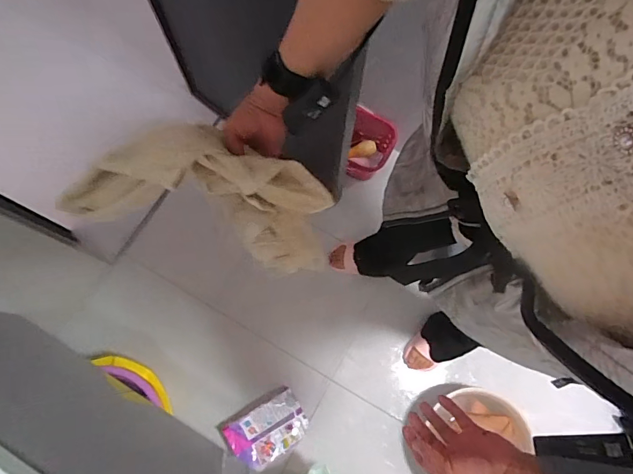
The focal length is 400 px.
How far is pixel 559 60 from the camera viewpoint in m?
0.182

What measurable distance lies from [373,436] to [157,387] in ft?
2.113

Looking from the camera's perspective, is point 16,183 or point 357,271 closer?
point 357,271

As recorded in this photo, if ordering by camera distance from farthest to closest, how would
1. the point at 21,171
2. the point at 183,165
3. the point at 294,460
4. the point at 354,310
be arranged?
1. the point at 21,171
2. the point at 354,310
3. the point at 294,460
4. the point at 183,165

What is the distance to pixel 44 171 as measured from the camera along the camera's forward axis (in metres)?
2.118

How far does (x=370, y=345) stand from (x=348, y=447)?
0.310m

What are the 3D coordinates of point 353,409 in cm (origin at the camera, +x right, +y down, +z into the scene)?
(11.4, 53.3, 125.1)

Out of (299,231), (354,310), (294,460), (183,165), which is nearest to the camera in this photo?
(183,165)

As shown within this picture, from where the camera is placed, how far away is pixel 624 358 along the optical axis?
16.6 cm

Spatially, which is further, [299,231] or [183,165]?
[299,231]

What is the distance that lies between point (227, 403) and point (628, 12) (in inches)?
50.16

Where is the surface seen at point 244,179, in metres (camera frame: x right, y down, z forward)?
(-0.086, -0.069, 0.484)

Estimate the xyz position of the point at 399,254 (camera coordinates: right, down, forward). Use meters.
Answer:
(0.258, 0.056, 1.258)

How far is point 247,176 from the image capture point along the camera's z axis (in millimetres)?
483

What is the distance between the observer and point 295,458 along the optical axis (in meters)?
1.175

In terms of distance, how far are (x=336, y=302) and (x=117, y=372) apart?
2.284ft

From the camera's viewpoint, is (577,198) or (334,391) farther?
(334,391)

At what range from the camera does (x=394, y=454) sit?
1.197 m

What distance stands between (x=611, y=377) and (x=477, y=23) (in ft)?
0.531

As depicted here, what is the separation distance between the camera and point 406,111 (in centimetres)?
134.1

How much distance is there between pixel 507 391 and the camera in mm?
1189

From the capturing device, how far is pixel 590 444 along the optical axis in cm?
33.1

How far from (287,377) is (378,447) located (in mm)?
340
